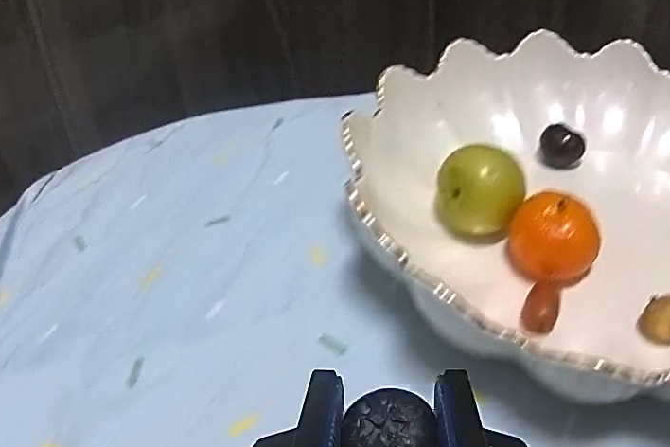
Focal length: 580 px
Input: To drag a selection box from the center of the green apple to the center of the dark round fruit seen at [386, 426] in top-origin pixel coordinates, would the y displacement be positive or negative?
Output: positive
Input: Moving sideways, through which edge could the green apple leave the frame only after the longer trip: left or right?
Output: left
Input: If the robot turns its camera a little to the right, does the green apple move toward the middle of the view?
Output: yes
